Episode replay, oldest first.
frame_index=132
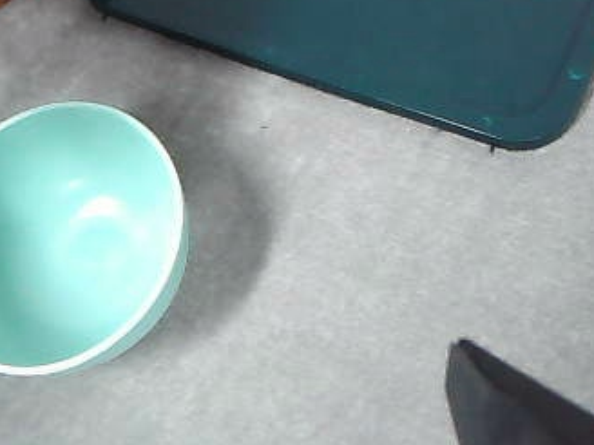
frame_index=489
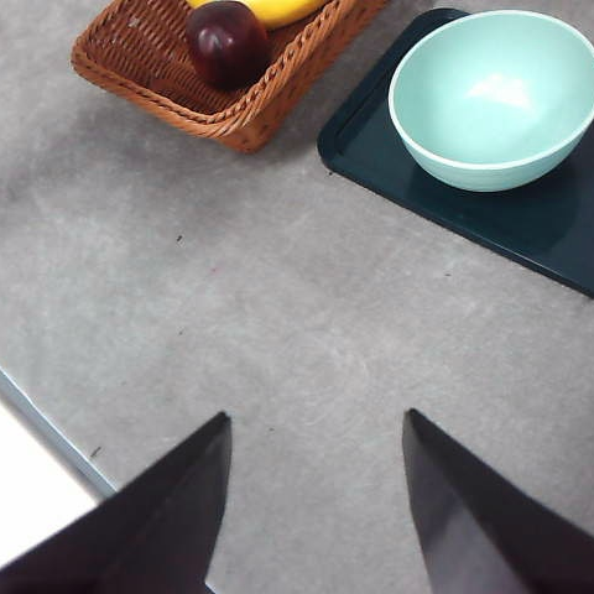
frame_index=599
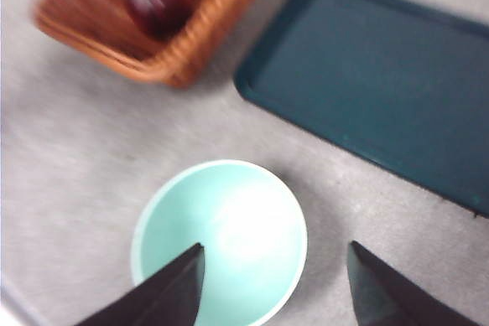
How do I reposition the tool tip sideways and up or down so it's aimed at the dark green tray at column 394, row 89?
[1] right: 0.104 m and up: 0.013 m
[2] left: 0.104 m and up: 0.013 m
1

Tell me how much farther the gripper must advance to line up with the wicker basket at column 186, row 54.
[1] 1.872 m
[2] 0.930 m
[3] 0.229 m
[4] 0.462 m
3

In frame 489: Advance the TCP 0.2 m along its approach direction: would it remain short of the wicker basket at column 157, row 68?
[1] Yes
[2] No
1

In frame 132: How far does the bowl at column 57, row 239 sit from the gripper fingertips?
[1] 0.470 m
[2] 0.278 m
2

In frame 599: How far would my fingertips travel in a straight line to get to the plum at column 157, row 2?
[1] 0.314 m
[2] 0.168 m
1

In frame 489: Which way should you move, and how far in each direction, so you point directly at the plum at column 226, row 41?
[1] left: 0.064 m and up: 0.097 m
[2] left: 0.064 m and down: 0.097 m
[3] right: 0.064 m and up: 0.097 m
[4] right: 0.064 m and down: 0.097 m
1

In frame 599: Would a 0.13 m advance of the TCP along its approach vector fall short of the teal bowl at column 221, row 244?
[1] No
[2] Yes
2

